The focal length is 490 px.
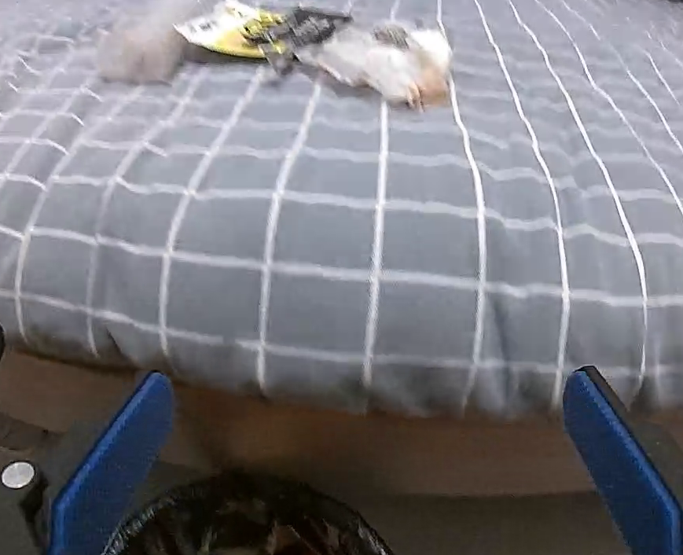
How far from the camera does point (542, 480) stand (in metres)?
0.354

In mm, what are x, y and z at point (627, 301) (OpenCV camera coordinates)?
(141, 14, 211)

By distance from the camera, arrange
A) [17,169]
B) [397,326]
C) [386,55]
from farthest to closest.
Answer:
[386,55]
[17,169]
[397,326]

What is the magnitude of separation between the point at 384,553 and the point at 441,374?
231mm

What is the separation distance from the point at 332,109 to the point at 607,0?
2.241 feet

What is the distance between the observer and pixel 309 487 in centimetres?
39.5

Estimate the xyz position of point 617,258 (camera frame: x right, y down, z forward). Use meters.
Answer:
(0.141, -0.008, 0.220)

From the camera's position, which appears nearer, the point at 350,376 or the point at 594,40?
the point at 350,376

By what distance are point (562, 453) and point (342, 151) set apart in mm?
256

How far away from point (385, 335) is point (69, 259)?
0.166 m

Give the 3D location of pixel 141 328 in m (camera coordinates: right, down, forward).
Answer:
(-0.098, 0.026, 0.223)

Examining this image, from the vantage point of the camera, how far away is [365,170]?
0.243 meters

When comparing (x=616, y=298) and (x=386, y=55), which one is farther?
(x=386, y=55)

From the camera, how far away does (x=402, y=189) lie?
0.234 meters

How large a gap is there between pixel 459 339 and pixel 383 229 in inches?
2.41

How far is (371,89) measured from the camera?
0.317 m

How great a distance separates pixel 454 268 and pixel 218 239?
0.110 meters

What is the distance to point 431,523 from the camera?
597 millimetres

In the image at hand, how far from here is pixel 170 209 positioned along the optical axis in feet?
0.764

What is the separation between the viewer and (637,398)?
21.6 centimetres

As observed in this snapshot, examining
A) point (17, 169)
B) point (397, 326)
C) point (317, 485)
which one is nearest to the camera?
point (397, 326)

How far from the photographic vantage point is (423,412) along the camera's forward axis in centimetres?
23.3

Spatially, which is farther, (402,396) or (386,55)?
(386,55)
